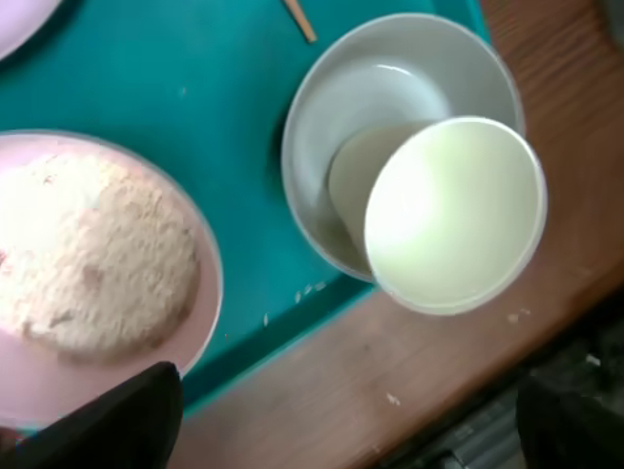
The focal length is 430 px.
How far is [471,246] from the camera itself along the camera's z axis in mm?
163

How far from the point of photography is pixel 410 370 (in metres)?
0.281

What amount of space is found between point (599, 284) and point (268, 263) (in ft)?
0.822

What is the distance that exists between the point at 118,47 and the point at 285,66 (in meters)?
0.074

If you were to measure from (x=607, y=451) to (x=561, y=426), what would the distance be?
0.013m

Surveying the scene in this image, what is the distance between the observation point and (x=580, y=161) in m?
0.269

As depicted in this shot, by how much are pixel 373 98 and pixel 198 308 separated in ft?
0.448

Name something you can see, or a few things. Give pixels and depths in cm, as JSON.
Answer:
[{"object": "small white cup", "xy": [457, 214], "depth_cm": 16.2}, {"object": "round metal bowl", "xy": [323, 117], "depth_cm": 20.8}]

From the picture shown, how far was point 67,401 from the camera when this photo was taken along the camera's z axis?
19.8 cm

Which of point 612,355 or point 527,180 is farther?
point 612,355

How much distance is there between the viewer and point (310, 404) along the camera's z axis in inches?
10.63

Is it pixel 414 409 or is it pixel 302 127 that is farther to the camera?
pixel 414 409

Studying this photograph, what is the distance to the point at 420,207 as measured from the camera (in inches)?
6.25

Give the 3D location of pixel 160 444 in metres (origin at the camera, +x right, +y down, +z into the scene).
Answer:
(-0.031, 0.043, 0.089)

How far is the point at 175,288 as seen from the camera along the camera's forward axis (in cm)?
21.2

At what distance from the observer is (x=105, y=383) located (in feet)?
0.682

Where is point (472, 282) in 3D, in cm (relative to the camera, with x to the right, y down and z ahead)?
(6.3, 1.9, 16.2)

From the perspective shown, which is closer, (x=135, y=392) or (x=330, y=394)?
(x=135, y=392)
